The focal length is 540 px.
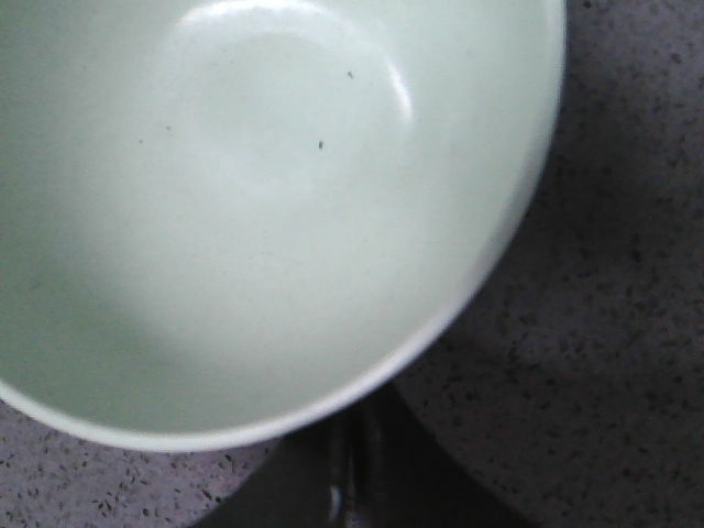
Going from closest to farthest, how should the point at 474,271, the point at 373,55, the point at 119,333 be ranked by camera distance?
the point at 474,271 → the point at 119,333 → the point at 373,55

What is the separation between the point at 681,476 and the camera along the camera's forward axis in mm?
126

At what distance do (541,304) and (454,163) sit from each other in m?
0.04

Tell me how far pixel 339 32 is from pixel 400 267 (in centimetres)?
6.6

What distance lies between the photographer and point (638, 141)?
13.1 centimetres

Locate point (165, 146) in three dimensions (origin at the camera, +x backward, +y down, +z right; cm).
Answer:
(-14.4, -2.8, -4.9)

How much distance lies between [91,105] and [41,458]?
0.10 meters

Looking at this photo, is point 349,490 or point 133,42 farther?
point 133,42

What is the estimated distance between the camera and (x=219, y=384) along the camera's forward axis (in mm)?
101

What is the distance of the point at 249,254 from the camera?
5.32 inches

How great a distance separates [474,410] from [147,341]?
0.260 ft

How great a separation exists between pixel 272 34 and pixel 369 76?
29 millimetres

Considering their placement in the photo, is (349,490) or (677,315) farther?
(677,315)

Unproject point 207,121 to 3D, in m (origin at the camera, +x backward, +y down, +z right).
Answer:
(-0.145, -0.035, -0.038)

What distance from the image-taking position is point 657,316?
5.05 inches

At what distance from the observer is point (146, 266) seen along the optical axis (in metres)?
0.13

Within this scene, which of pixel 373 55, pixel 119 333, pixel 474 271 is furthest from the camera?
pixel 373 55

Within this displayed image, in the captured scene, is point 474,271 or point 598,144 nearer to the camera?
point 474,271

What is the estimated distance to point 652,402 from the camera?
128 millimetres

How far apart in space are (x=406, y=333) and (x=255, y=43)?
94mm

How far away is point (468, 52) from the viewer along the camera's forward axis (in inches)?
4.41

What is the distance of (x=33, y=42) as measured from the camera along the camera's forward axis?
0.430 feet

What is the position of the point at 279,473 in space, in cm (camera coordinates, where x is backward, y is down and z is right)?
(-7.3, 3.0, -0.9)
